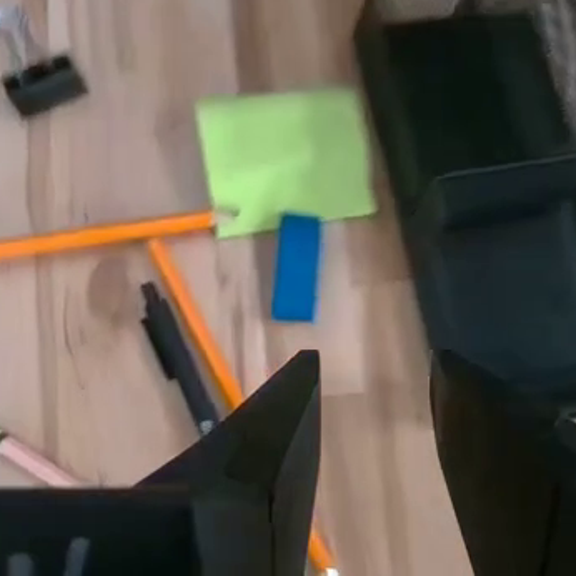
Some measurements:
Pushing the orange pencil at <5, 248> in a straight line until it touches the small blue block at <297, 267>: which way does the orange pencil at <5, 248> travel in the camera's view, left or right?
right

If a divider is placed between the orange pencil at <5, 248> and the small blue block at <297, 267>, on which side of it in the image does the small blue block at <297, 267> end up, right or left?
right

